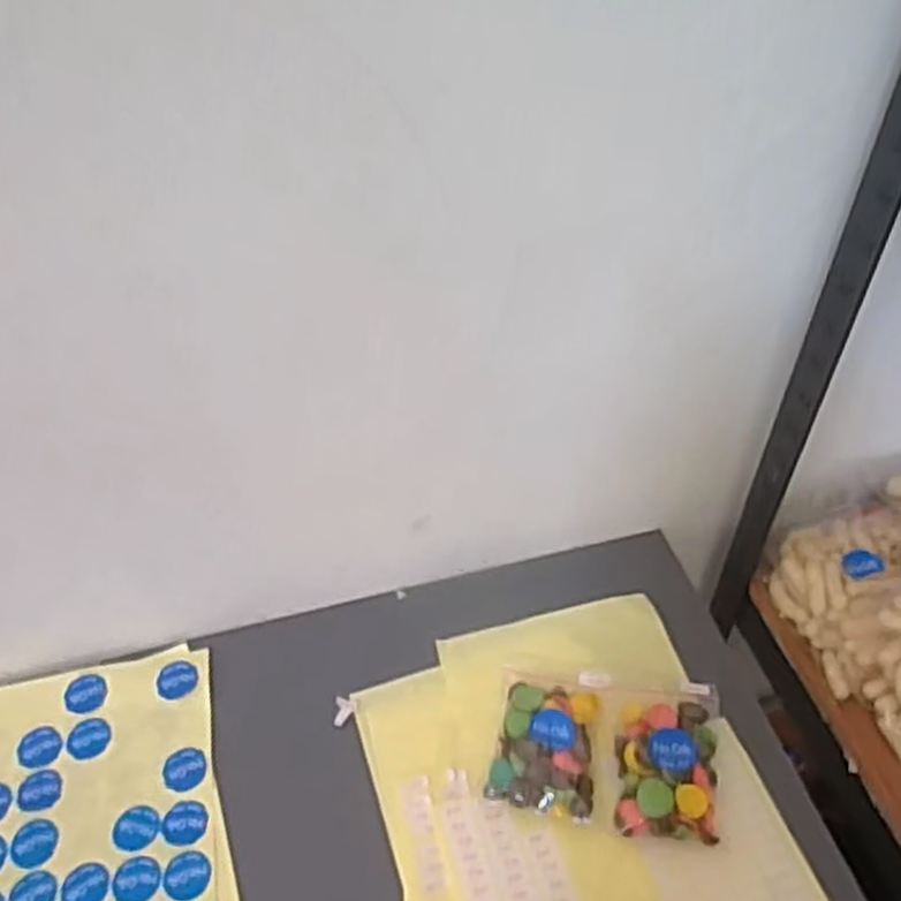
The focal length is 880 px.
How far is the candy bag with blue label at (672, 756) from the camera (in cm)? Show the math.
Endpoints: (705, 687), (705, 845)
Physical size: about 10.2 cm
Size in the image = 845 - 687 = 158 px
Depth = focal length * physical size / size in the image = 880 * 10.2 / 158 = 56.8 cm
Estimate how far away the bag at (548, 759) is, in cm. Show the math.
Endpoints: (563, 686), (535, 811)
Physical size: about 8.4 cm
Size in the image = sqrt((563 - 535)^2 + (811 - 686)^2) = 128 px
Depth = focal length * physical size / size in the image = 880 * 8.4 / 128 = 57.8 cm
